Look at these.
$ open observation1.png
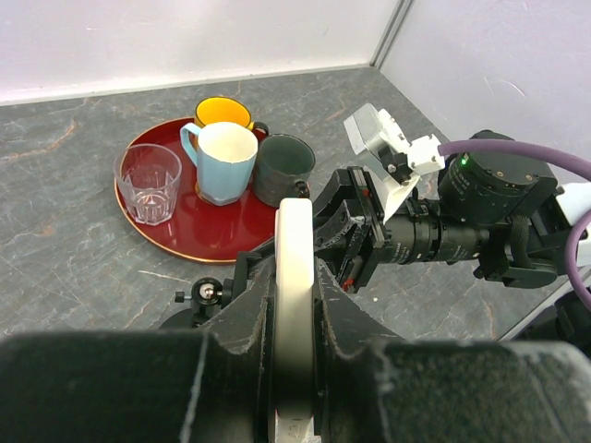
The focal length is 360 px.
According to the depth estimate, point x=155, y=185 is 536 millimetres from the camera.
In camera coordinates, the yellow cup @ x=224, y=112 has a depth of 589 millimetres.
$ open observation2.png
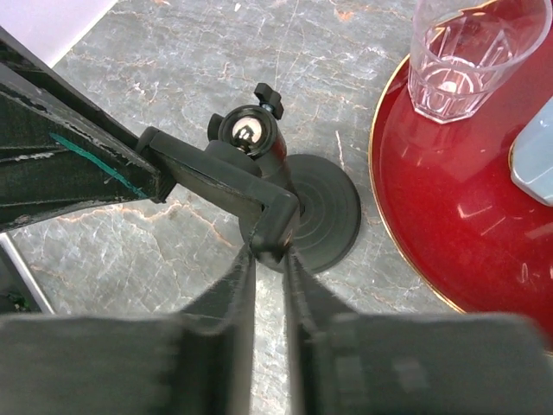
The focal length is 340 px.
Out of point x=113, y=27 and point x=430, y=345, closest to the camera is point x=430, y=345.
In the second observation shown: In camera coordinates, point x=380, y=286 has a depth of 286 millimetres.
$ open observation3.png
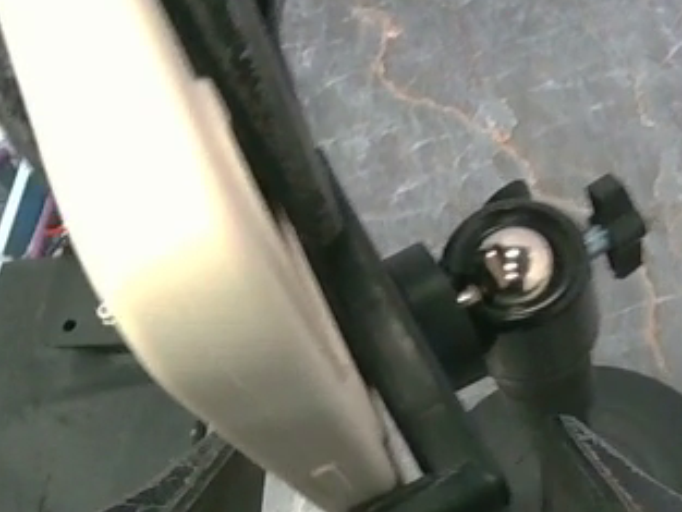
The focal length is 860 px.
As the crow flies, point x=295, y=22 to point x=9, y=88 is 409 millimetres.
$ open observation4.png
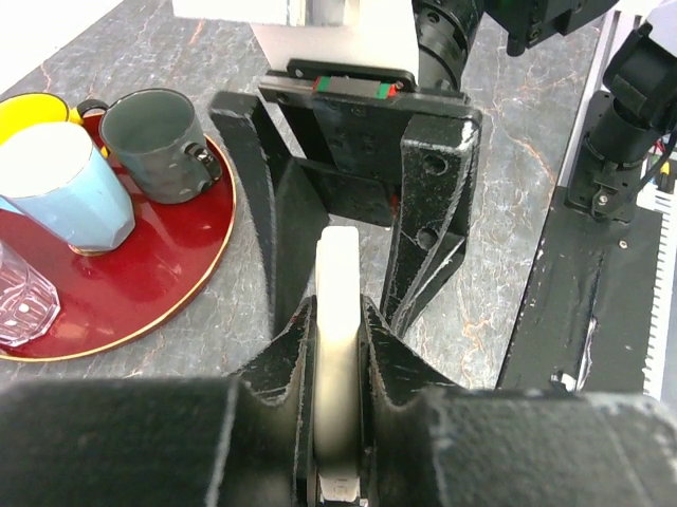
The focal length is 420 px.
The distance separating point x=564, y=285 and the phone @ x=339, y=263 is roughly 357 millimetres.
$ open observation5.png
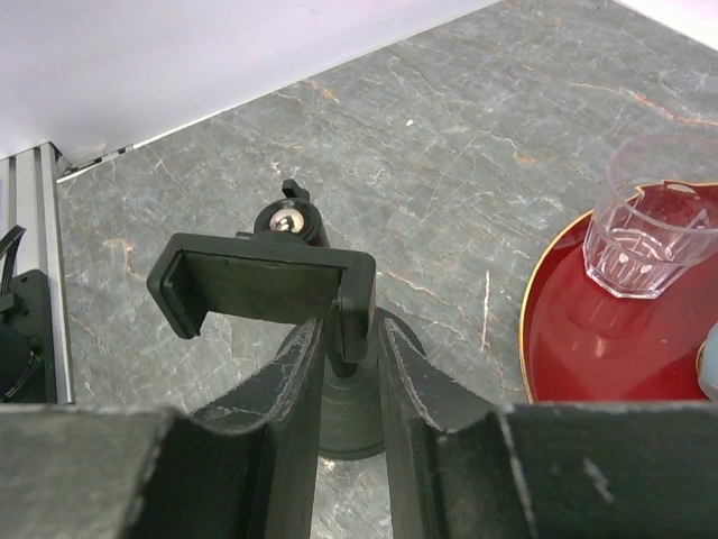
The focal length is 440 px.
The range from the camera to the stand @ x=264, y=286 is 151 millimetres.
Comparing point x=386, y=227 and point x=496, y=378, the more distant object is point x=386, y=227.
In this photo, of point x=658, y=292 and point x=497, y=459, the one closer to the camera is point x=497, y=459.
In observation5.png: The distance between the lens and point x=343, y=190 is 423 millimetres.
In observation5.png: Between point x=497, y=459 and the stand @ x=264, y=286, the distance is 121 millimetres.
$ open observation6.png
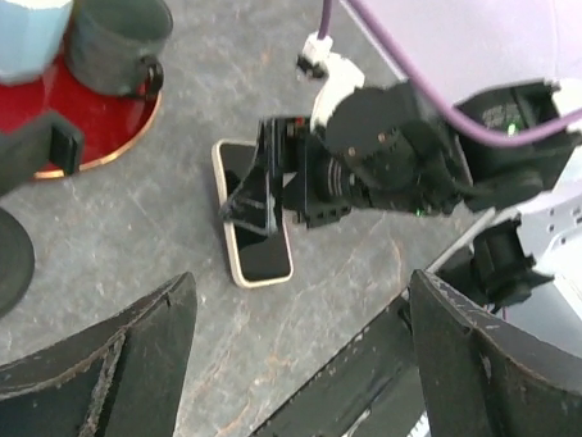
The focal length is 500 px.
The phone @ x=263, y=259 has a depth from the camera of 508 millimetres.
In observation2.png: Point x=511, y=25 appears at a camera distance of 251 millimetres.
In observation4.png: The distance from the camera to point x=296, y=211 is 197 millimetres.
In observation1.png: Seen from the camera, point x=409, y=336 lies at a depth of 533 millimetres.
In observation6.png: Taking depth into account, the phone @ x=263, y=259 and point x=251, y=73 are 288 millimetres apart.
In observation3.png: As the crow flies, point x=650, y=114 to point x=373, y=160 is 129 millimetres.
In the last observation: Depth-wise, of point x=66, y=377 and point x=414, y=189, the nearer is point x=66, y=377.
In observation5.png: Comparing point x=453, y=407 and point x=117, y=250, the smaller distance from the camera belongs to point x=453, y=407.
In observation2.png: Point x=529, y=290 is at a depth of 257 millimetres.
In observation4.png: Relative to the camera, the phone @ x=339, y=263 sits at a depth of 124 millimetres.
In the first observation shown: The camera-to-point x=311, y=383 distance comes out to 100 millimetres.
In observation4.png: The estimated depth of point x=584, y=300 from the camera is 397 millimetres.
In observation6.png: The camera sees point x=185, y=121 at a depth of 572 millimetres.
